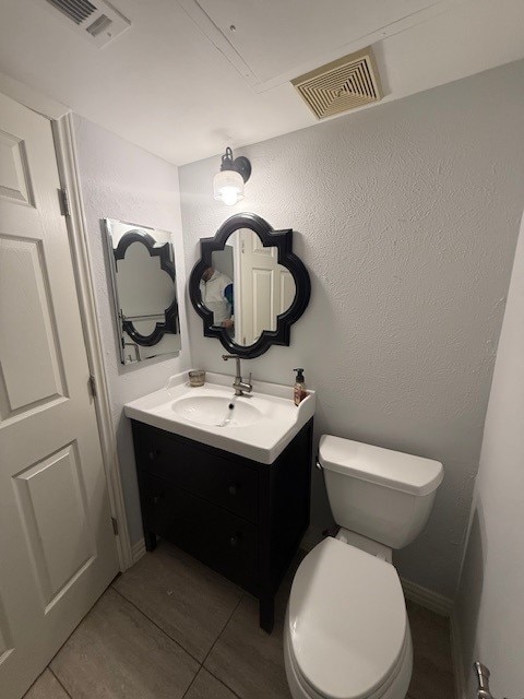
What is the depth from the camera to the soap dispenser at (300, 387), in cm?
132.8
